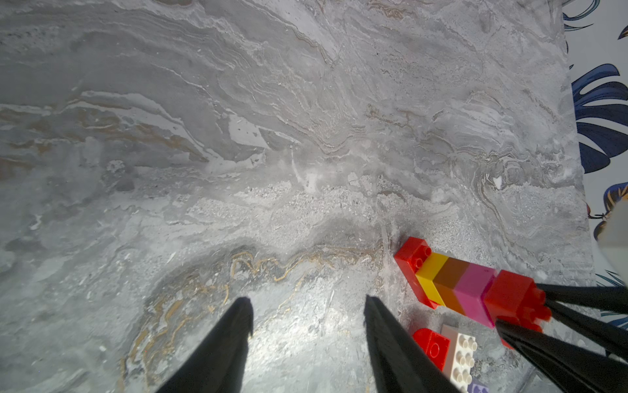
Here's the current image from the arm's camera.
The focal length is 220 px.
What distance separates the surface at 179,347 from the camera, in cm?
15
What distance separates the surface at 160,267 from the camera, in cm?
15
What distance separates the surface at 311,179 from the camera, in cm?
20
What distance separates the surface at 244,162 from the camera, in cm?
18
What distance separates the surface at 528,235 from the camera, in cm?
34
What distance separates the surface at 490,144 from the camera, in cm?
31
